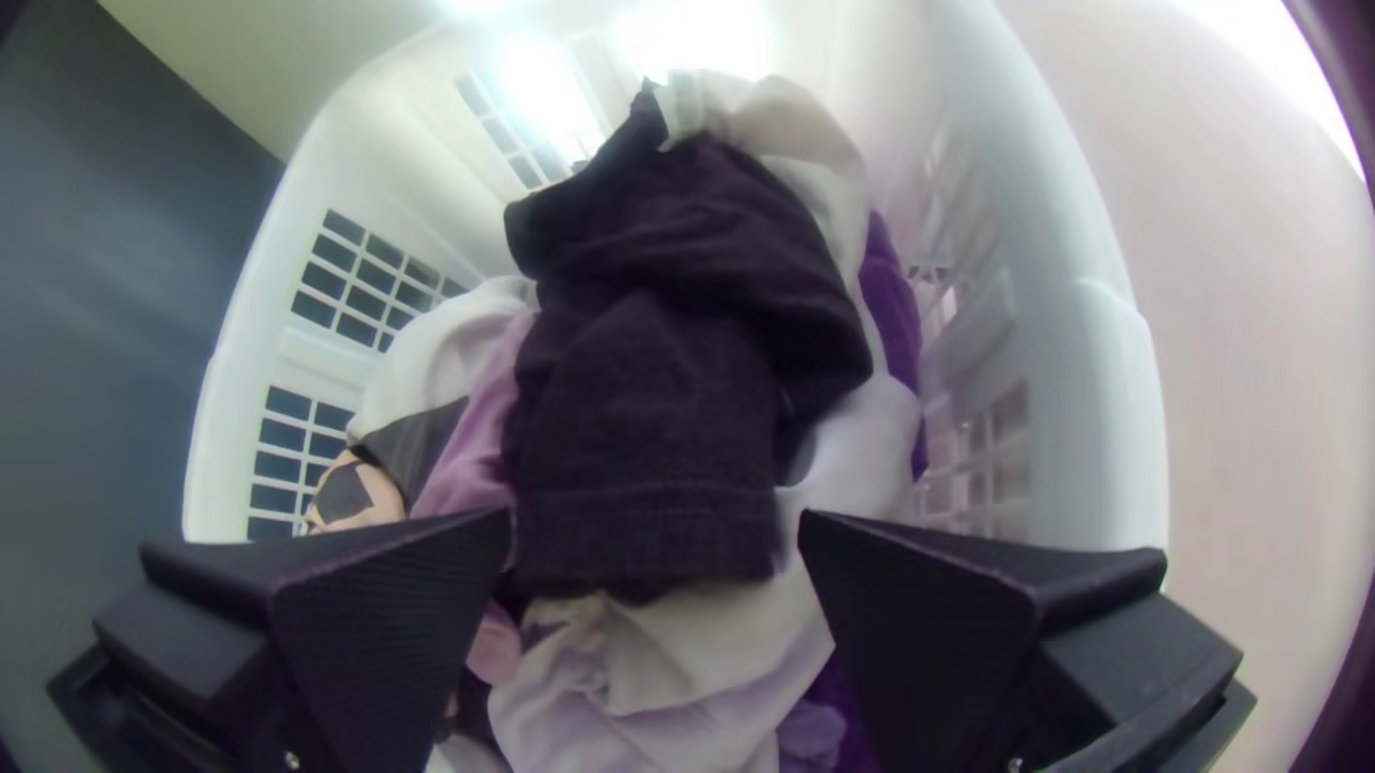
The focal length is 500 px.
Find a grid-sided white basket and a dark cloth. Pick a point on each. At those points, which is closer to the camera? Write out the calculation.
Grid-sided white basket: pixel (380, 235), depth ≈ 31.1 cm
Dark cloth: pixel (695, 349), depth ≈ 14.9 cm
Depths: 14.9 < 31.1
Answer: dark cloth
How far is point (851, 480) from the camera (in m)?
0.146
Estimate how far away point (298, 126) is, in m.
0.583
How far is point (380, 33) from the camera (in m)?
0.441
